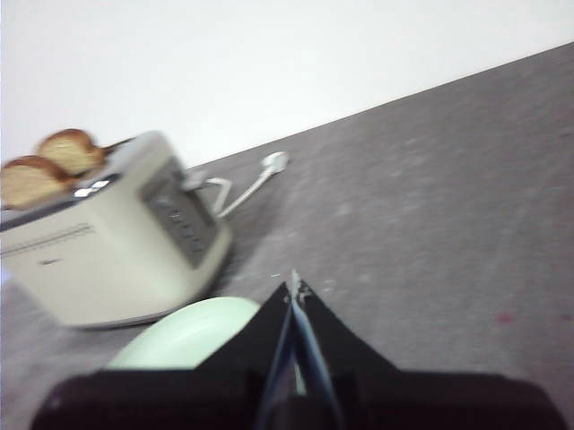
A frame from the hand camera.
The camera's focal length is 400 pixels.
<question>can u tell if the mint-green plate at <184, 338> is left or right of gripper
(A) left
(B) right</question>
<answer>(A)</answer>
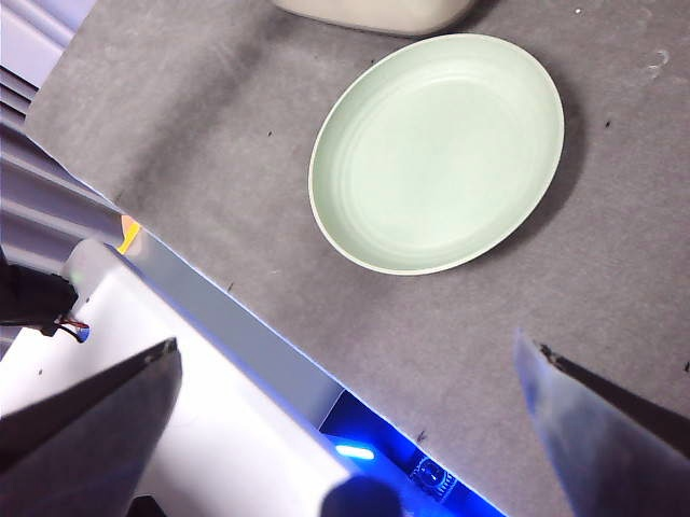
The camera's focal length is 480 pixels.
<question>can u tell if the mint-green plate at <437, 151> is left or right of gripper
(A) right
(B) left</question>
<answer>(A)</answer>
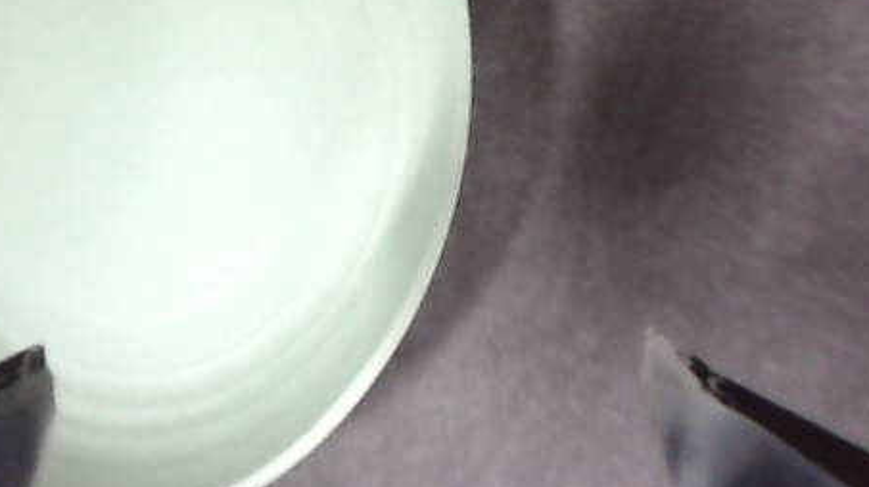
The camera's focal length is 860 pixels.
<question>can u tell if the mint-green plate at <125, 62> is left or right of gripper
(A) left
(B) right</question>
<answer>(A)</answer>
